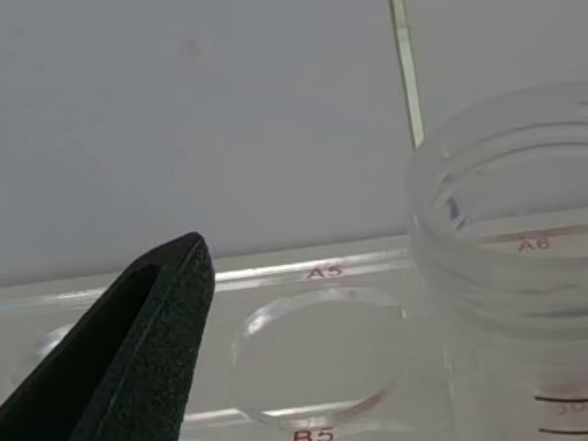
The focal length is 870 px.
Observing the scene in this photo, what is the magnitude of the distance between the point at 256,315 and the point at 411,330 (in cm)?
4.7

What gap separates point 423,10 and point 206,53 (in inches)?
2.38

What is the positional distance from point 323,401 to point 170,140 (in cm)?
9.5

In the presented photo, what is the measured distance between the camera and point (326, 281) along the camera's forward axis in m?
0.263

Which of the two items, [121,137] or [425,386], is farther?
[121,137]

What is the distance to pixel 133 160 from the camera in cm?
27.6

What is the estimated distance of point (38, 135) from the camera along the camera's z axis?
0.898ft

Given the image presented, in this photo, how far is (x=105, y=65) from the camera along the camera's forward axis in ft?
0.847

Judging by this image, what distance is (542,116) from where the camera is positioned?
0.254 meters

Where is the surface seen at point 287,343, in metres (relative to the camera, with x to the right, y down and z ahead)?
(-0.001, 0.034, 0.241)

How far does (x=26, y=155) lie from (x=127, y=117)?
0.111 feet

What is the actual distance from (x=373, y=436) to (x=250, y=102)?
0.345ft

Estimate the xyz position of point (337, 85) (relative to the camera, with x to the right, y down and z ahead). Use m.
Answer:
(0.013, -0.038, 0.254)

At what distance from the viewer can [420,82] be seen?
25.2cm

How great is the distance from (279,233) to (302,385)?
7.2 centimetres

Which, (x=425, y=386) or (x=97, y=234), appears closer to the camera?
(x=425, y=386)

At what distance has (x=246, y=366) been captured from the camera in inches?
9.34

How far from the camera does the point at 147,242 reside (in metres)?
0.294

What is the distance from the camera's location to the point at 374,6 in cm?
23.9

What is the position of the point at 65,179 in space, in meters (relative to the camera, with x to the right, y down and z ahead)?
(-0.066, -0.012, 0.282)
